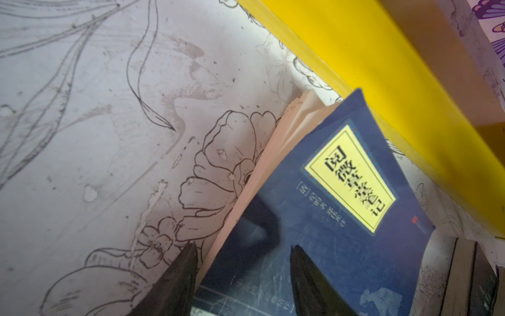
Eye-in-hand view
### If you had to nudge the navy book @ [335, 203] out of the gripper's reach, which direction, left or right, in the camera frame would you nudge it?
right

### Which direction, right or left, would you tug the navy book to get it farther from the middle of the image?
right

